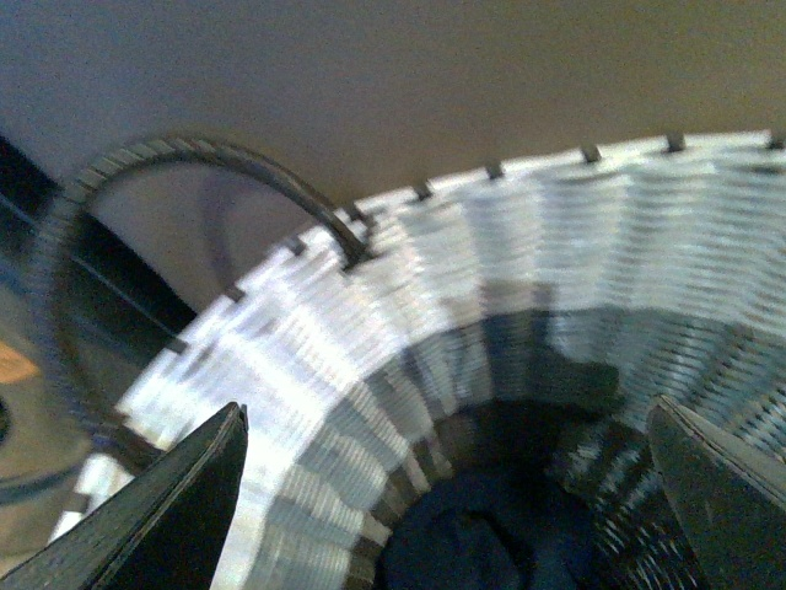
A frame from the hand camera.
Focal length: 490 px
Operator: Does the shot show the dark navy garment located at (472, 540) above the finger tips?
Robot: no
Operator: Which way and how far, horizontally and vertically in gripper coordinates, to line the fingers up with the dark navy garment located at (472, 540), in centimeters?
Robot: 6.2 to the right and 33.2 down
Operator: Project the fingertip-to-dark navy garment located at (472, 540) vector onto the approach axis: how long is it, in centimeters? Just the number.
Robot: 19.3
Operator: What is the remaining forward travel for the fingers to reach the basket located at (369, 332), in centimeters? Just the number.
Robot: 16.9
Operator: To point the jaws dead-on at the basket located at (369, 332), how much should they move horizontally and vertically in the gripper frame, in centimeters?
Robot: 2.3 to the left and 9.4 down
